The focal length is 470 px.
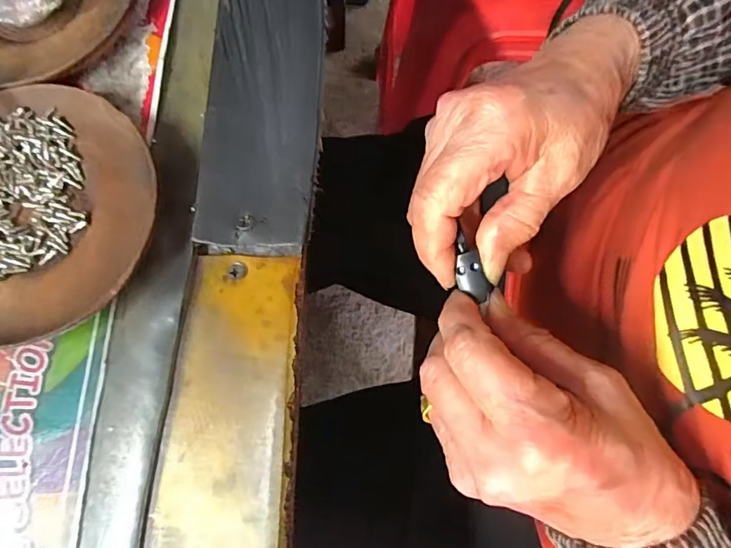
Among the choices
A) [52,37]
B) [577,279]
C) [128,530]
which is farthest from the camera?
[577,279]

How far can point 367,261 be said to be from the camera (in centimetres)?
45.3

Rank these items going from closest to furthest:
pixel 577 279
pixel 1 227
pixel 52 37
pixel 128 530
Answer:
pixel 128 530 < pixel 1 227 < pixel 52 37 < pixel 577 279

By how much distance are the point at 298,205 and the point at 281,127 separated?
0.126ft

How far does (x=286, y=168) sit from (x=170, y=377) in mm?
102

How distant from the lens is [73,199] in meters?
0.201

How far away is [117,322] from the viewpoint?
7.57 inches

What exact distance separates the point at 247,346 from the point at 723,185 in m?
0.203

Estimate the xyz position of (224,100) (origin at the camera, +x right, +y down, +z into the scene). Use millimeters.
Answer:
(-64, -79, 211)

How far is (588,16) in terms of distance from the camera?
23.1 centimetres

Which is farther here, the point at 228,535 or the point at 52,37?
the point at 52,37

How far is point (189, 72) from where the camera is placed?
227 millimetres

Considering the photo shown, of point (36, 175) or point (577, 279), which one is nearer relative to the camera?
point (36, 175)

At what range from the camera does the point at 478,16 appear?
455 mm

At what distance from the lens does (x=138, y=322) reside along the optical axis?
0.192m

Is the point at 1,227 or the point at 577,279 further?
the point at 577,279

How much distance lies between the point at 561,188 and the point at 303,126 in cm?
11.4

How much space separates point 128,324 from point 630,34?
25.1cm

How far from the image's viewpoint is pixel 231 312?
199mm

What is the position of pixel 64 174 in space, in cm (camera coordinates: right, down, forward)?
(-13.4, -4.4, 20.2)

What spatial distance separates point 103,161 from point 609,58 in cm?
22.3

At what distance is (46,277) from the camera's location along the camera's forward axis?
0.625 feet

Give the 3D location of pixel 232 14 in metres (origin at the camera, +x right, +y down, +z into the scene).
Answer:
(-0.065, -0.126, 0.225)
